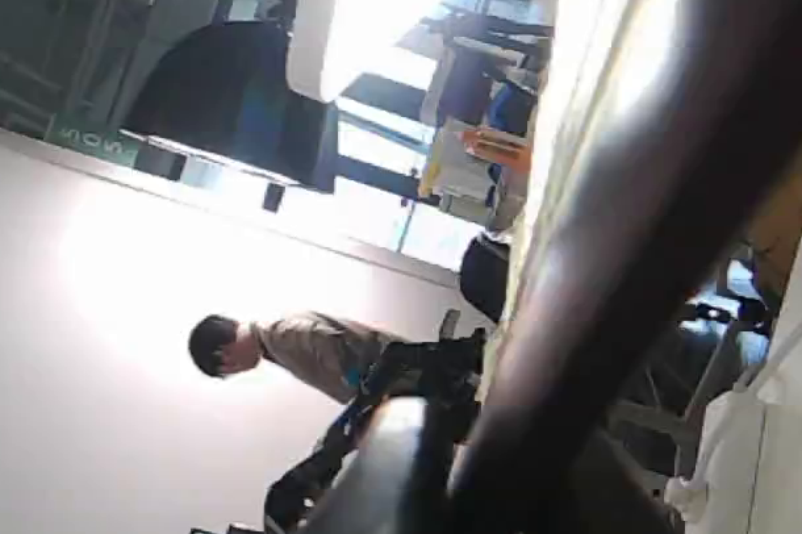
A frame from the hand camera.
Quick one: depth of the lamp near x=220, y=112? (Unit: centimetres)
375.9cm or so.
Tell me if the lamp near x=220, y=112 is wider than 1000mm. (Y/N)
N
